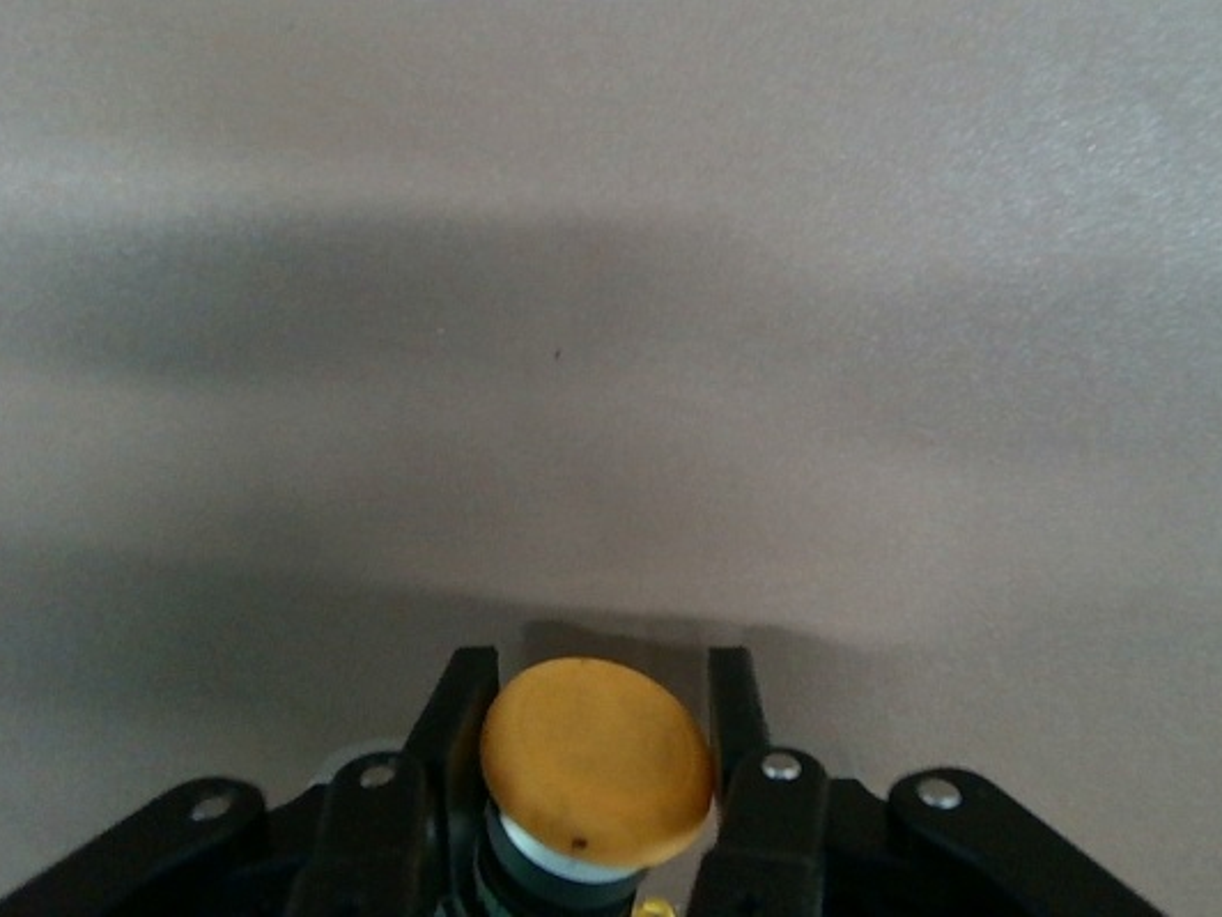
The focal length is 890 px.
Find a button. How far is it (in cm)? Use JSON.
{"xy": [600, 757], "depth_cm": 13.8}
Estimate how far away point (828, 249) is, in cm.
15.7
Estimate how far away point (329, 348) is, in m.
0.166
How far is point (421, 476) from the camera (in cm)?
16.8
